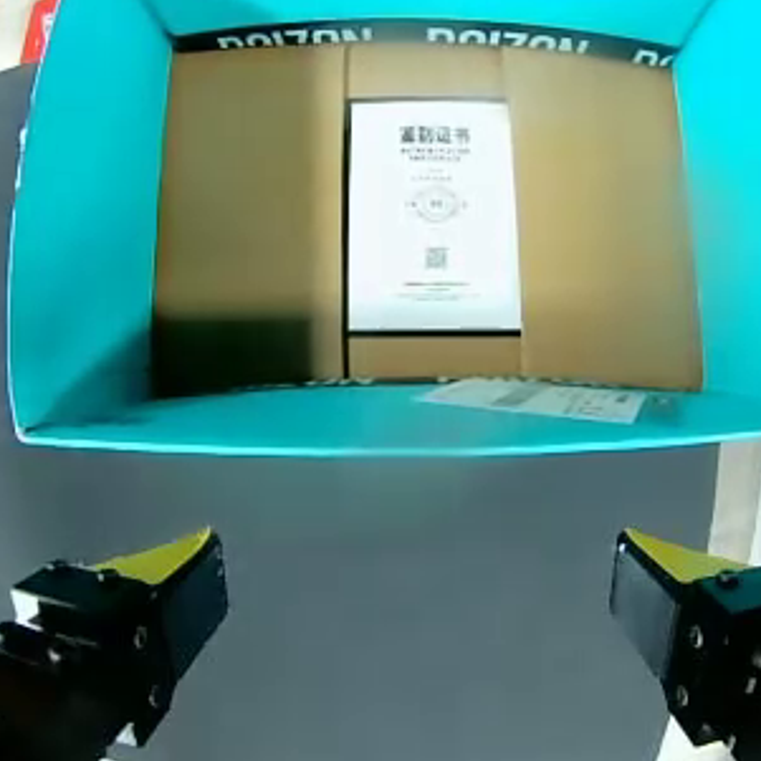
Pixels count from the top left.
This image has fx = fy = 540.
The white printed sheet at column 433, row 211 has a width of 0.112 m.
